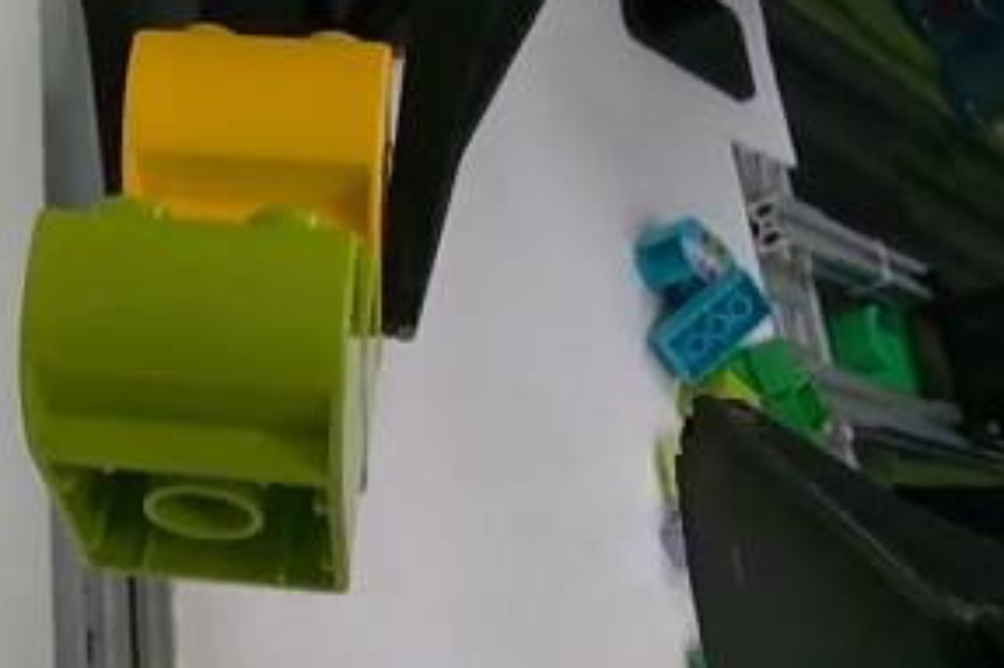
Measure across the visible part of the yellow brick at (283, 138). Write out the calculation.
Actual span: about 3.2 cm
Edges: (125, 119), (389, 151)
Span in the image = sqrt((389 - 125)^2 + (151 - 119)^2) = 266 px
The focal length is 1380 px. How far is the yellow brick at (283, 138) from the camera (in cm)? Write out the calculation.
Depth = focal length * actual span / span in the image = 1380 * 3.2 / 266 = 16.6 cm
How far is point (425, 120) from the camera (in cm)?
18.1
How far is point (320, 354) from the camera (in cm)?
13.1
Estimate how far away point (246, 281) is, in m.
0.133
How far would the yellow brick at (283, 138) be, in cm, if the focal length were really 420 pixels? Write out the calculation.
Depth = focal length * actual span / span in the image = 420 * 3.2 / 266 = 5.1 cm
